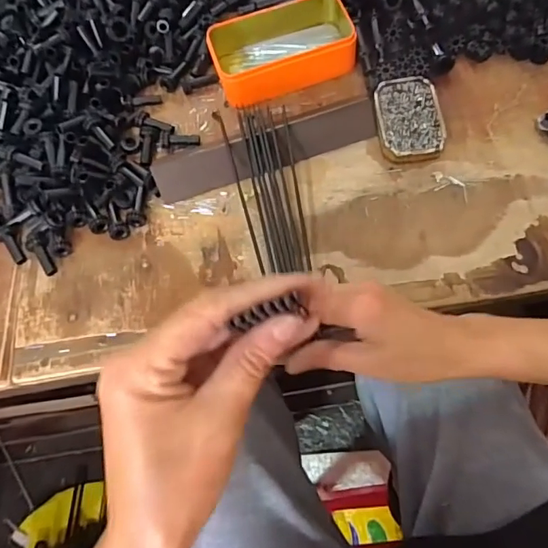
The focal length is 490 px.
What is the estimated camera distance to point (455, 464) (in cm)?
45.6

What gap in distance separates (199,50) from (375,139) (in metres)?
0.215

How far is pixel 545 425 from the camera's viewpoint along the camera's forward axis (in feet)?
2.744

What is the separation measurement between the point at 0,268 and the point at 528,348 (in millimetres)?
453

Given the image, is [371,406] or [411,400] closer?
[411,400]

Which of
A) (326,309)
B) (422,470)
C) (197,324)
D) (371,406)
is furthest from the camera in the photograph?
(371,406)

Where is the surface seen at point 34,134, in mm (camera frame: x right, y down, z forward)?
(-227, -135, 475)

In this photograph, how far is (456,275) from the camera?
1.377 feet

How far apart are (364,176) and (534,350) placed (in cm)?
21.2

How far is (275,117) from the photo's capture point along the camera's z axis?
0.457 m

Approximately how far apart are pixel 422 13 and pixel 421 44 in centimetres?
3.1

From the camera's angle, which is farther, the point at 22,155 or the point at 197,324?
the point at 22,155

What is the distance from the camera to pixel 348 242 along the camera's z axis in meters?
0.445

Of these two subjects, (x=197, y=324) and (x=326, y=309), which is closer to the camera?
(x=197, y=324)

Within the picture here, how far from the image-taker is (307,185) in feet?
1.522

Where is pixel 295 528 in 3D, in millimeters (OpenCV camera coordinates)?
(23, 229, 480)

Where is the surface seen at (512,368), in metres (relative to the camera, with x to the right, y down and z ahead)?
(0.166, 0.064, 0.337)

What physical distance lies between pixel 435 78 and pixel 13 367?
477 millimetres

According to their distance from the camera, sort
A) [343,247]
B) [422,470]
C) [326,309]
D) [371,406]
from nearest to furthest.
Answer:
[326,309], [343,247], [422,470], [371,406]

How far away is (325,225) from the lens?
45.2cm

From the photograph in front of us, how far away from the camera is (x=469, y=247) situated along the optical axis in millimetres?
425

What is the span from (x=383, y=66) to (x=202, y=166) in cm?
21.3

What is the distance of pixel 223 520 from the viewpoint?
469 mm
